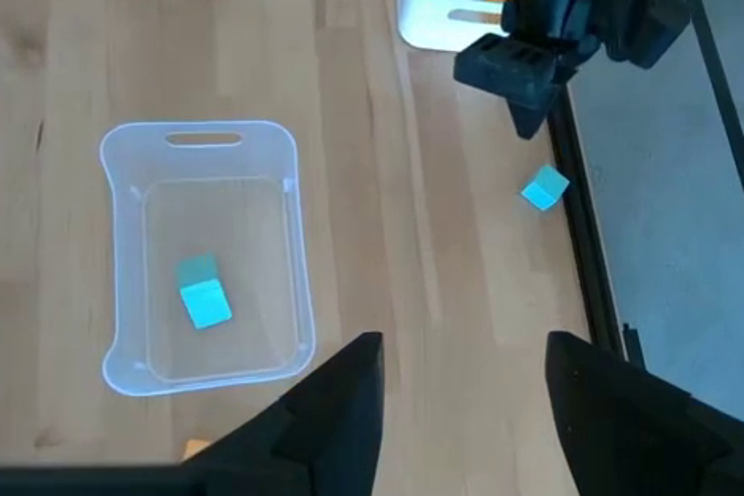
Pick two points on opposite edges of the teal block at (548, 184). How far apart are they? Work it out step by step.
Real size ≈ 4.1 cm
Endpoints: (533, 204), (559, 172)
Apparent size = sqrt((559 - 533)^2 + (204 - 172)^2) = 41 px
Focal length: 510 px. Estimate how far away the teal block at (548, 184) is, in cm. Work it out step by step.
Depth = focal length * real size / apparent size = 510 * 4.1 / 41 = 51.0 cm
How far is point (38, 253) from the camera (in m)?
0.41
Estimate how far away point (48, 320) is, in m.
0.40
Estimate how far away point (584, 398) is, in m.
0.09
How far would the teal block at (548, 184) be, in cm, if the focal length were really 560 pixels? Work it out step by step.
Depth = focal length * real size / apparent size = 560 * 4.1 / 41 = 56.0 cm
